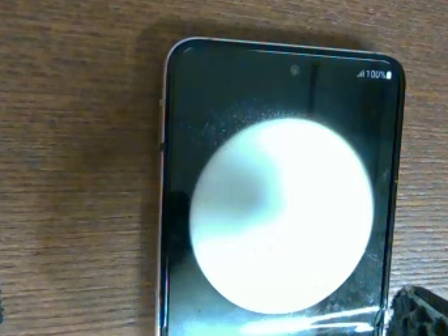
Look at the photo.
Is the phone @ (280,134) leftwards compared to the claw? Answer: No.
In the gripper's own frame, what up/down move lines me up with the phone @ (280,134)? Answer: 1.0 in up.
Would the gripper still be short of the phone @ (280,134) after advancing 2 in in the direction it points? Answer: No.
